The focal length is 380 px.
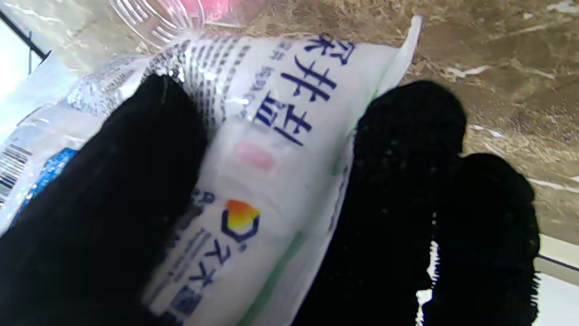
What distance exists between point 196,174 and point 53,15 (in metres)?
0.727

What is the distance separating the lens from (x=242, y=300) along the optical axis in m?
0.071

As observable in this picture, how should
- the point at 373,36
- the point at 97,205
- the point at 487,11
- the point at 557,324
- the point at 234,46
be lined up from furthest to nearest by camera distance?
the point at 557,324 → the point at 373,36 → the point at 487,11 → the point at 234,46 → the point at 97,205

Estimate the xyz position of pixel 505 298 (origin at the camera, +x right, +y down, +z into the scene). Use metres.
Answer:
(0.050, 0.032, 0.095)

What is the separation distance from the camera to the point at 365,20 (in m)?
0.283

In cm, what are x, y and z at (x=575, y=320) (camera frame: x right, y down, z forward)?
(28.5, 16.0, 41.1)

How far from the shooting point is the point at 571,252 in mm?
391

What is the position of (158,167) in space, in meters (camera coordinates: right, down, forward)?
(-0.025, 0.001, 0.070)

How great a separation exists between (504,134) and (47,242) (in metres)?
0.323

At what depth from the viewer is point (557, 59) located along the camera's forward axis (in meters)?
0.239

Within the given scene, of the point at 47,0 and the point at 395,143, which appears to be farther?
the point at 47,0

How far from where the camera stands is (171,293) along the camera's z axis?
6.8 centimetres

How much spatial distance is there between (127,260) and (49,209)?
0.051 feet

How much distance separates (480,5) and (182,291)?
0.783ft

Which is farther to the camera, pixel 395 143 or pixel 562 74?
pixel 562 74

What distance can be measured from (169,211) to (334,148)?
0.120 ft

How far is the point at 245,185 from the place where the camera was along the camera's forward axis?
0.076 meters

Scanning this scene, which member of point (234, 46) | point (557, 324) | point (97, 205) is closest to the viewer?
point (97, 205)

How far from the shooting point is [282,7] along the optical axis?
310 mm

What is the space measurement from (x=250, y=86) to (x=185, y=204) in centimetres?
3.0

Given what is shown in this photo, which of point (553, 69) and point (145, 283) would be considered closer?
point (145, 283)

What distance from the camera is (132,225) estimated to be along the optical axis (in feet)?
0.210

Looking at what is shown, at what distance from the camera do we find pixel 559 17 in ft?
0.718
